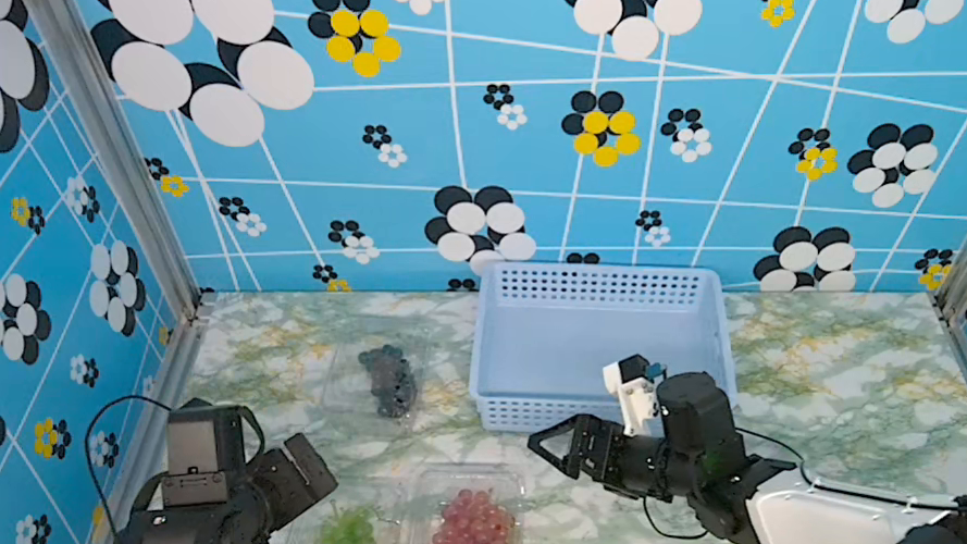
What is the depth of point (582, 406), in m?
1.020
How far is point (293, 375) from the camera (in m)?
1.144
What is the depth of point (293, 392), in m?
1.118
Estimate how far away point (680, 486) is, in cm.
79.1
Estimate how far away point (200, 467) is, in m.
0.629
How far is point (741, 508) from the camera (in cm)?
69.6
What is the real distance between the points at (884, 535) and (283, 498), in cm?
51.5
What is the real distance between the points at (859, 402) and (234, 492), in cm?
83.0
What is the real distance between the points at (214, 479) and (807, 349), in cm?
85.9
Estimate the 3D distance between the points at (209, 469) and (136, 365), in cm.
61.5
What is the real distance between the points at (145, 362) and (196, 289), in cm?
15.2
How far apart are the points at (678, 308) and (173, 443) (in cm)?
78.5
